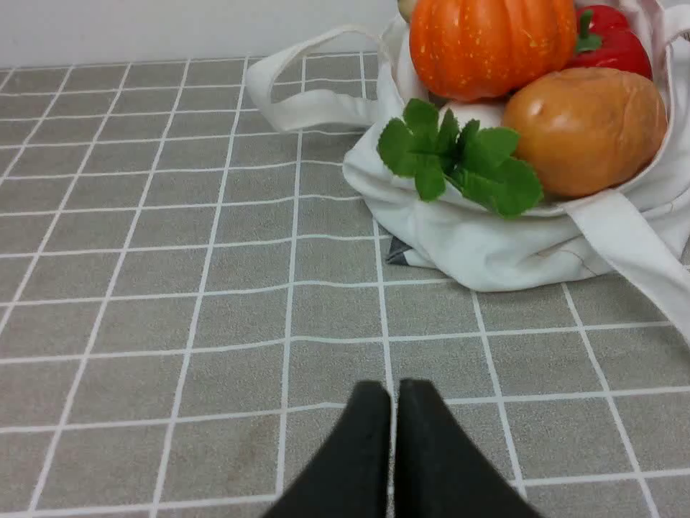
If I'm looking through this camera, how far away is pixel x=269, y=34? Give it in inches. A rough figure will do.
22 inches
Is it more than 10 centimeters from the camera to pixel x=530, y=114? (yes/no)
yes
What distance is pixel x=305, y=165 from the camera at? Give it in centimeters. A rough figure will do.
43 centimeters
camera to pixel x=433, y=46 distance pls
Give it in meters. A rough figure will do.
0.32 meters
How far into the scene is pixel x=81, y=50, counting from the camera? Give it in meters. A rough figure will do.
0.56 meters
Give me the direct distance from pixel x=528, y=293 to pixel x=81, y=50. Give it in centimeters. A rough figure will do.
43 centimeters
